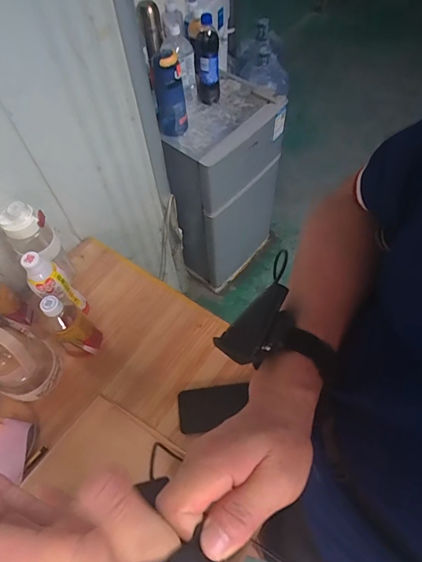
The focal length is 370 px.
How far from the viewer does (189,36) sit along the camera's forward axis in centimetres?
106.8

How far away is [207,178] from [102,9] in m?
0.500

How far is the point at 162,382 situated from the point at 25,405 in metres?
0.269

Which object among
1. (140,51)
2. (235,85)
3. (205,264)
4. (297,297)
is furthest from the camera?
(205,264)

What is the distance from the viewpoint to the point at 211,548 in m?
0.216

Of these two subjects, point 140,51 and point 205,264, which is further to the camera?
point 205,264

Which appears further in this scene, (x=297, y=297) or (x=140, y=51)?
(x=140, y=51)

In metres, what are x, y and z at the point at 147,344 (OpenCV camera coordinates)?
(-0.131, 0.131, 0.765)

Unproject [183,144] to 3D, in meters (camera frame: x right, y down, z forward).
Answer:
(-0.079, -0.398, 1.084)

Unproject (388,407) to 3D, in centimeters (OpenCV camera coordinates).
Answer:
(13.2, 9.4, 27.3)

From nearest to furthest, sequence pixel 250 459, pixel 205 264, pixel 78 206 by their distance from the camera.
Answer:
1. pixel 250 459
2. pixel 78 206
3. pixel 205 264

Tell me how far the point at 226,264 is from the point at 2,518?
135.0 centimetres

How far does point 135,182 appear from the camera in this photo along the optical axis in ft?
3.083

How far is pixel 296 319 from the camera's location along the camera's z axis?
329 mm

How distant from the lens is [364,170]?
376 millimetres

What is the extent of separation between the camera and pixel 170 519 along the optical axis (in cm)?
22.1

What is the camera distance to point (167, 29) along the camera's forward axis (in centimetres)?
101.5

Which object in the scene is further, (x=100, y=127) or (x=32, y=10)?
(x=100, y=127)

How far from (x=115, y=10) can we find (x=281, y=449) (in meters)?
0.742

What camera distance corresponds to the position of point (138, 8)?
997 millimetres

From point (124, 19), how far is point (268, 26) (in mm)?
1494

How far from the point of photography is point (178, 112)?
1041mm

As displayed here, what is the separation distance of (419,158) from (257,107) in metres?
0.926
